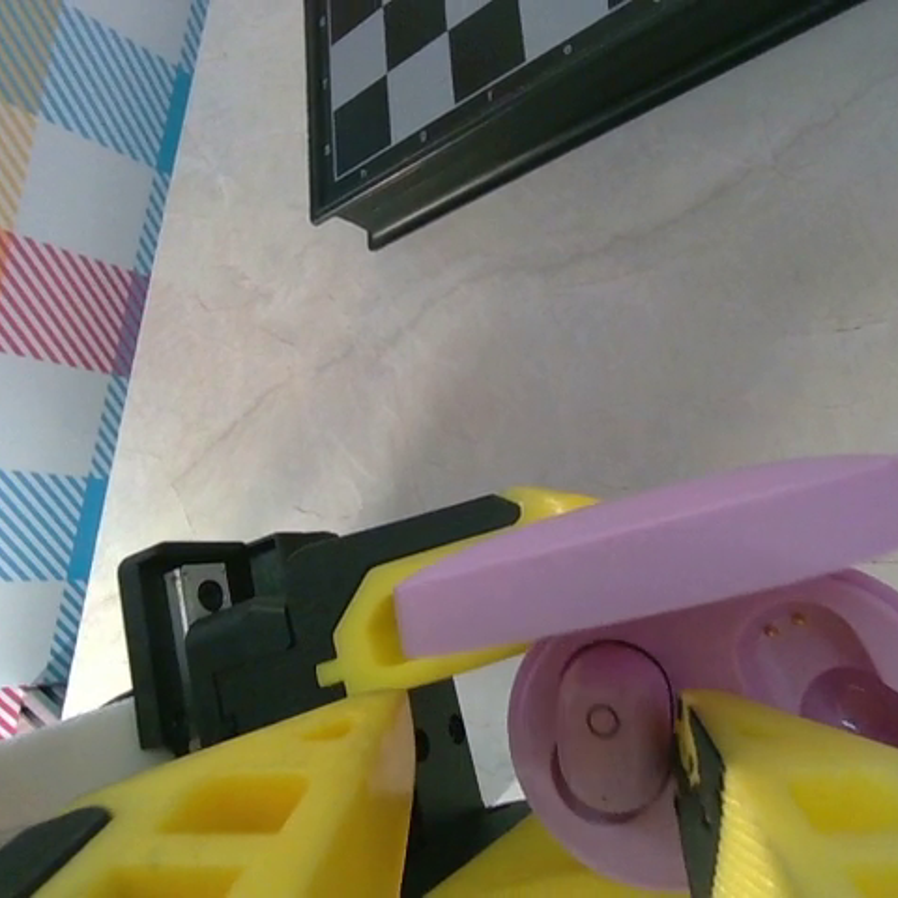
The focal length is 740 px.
* **forward TCP travel left to the open purple case @ (x=766, y=638):** 0.7 centimeters
* **distance, fingertips to the seated bud @ (x=597, y=719):** 0.7 centimeters
* **side offset from the fingertips to the lid @ (x=672, y=550):** Right 1.1 centimeters
* **the open purple case @ (x=766, y=638) horizontal offset from tool tip:** Right 2.9 centimeters
